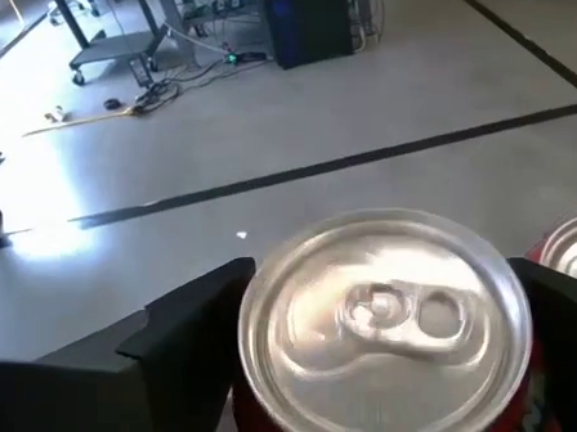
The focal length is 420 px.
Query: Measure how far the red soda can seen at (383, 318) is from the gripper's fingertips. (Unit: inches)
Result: 1.1
